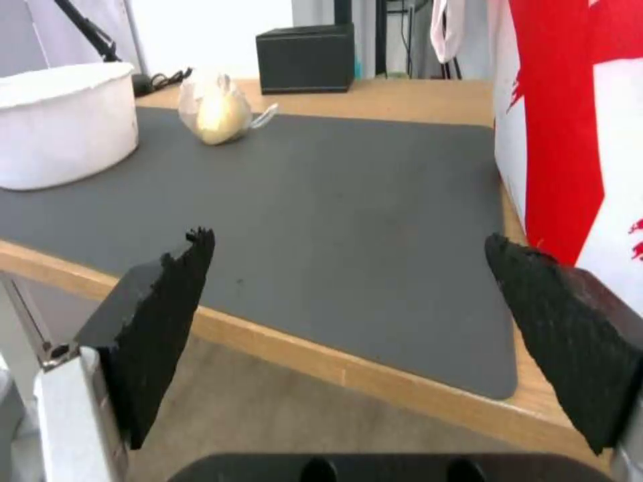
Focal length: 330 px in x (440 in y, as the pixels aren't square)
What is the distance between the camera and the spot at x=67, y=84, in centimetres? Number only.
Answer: 55.8
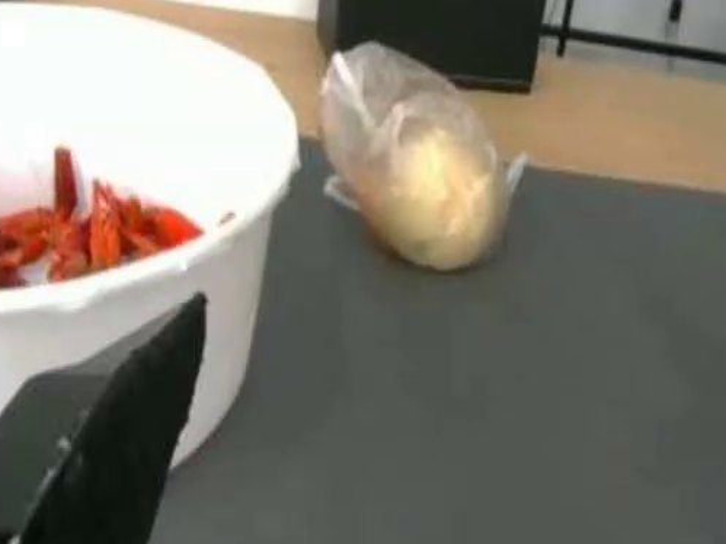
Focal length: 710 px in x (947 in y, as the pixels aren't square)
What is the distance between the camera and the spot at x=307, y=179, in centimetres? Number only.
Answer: 51.2
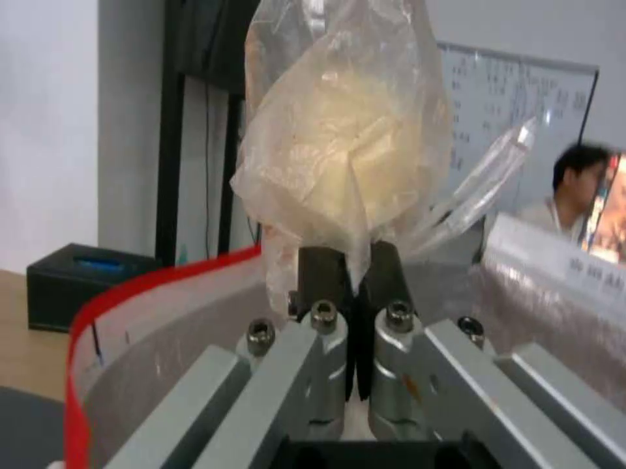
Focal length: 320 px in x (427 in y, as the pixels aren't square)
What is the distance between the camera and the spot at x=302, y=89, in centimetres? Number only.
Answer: 12.3
